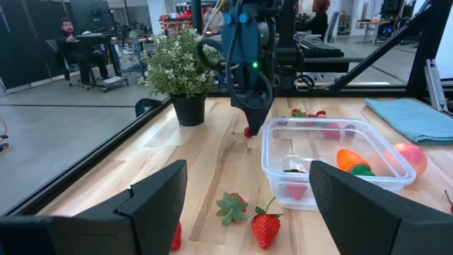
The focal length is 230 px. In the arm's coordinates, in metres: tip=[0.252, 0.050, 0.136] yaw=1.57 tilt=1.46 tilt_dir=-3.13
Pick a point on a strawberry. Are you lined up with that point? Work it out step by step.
Strawberry: at (231, 205)
Going straight down, the gripper lands: below the picture
Error right in the picture ≈ -0.015 m
Error up in the picture ≈ 0.124 m
Picture right, in the arm's axes = (cos(yaw), sin(yaw)) = (cos(1.57), sin(1.57)) = (0.001, 1.000)
Picture up, in the arm's axes = (-sin(yaw), cos(yaw)) = (-1.000, 0.001)
Move = error right × picture right + error up × picture up = -0.015 × (0.001, 1.000) + 0.124 × (-1.000, 0.001) = (-0.124, -0.015) m
Target = tip + move = (0.252, 0.050) + (-0.124, -0.015) = (0.128, 0.035) m
Distance to move = √((-0.124)² + (-0.015)²) = 0.125 m
Lined up (within 0.02 m)? 0.125 ≥ 0.02, so no
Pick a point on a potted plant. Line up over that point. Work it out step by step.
Potted plant: at (178, 76)
Going straight down, the gripper lands: below the picture
Error right in the picture ≈ -0.116 m
Error up in the picture ≈ 0.379 m
Picture right, in the arm's axes = (cos(yaw), sin(yaw)) = (cos(1.57), sin(1.57)) = (0.001, 1.000)
Picture up, in the arm's axes = (-sin(yaw), cos(yaw)) = (-1.000, 0.001)
Move = error right × picture right + error up × picture up = -0.116 × (0.001, 1.000) + 0.379 × (-1.000, 0.001) = (-0.379, -0.116) m
Target = tip + move = (0.252, 0.050) + (-0.379, -0.116) = (-0.127, -0.066) m
Distance to move = √((-0.379)² + (-0.116)²) = 0.396 m
Already lined up (within 0.02 m)? 0.396 ≥ 0.02, so no
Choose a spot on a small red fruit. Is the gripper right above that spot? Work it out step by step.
Small red fruit: at (333, 134)
Going straight down, the gripper lands: below the picture
Error right in the picture ≈ 0.163 m
Error up in the picture ≈ 0.262 m
Picture right, in the arm's axes = (cos(yaw), sin(yaw)) = (cos(1.57), sin(1.57)) = (0.001, 1.000)
Picture up, in the arm's axes = (-sin(yaw), cos(yaw)) = (-1.000, 0.001)
Move = error right × picture right + error up × picture up = 0.163 × (0.001, 1.000) + 0.262 × (-1.000, 0.001) = (-0.262, 0.163) m
Target = tip + move = (0.252, 0.050) + (-0.262, 0.163) = (-0.010, 0.213) m
Distance to move = √((-0.262)² + 0.163²) = 0.309 m
Lined up (within 0.02 m)? 0.309 ≥ 0.02, so no
